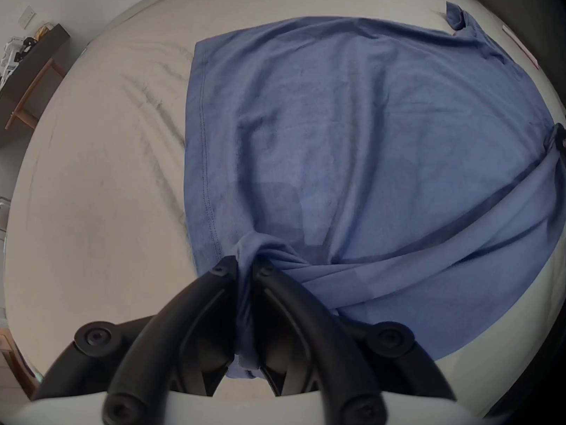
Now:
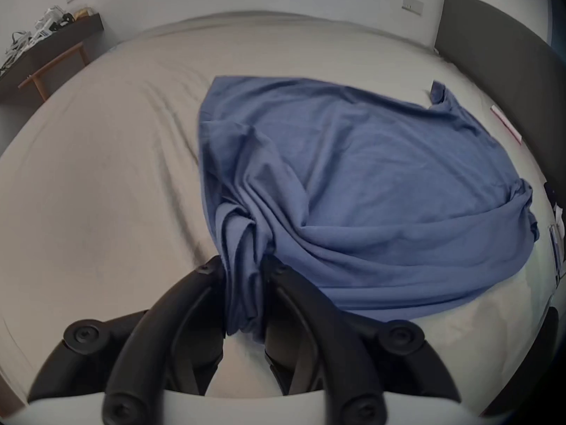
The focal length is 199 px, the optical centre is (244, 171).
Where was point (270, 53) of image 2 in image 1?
out of view
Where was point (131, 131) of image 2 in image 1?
[117, 141]
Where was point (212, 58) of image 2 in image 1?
[187, 24]
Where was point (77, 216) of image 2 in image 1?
[92, 261]
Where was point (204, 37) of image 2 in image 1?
[173, 5]
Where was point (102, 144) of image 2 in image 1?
[93, 167]
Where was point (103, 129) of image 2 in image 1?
[89, 147]
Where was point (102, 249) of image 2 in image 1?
[127, 295]
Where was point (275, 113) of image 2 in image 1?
[282, 70]
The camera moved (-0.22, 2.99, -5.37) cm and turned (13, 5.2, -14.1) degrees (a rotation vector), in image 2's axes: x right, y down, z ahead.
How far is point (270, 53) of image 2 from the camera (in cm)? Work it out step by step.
Match in image 1: out of view, so can't triangulate
Estimated depth ~ 42.6 cm
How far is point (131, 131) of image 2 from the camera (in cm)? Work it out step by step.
Match in image 1: (117, 141)
Lens distortion: too large to triangulate
Estimated depth ~ 26.2 cm
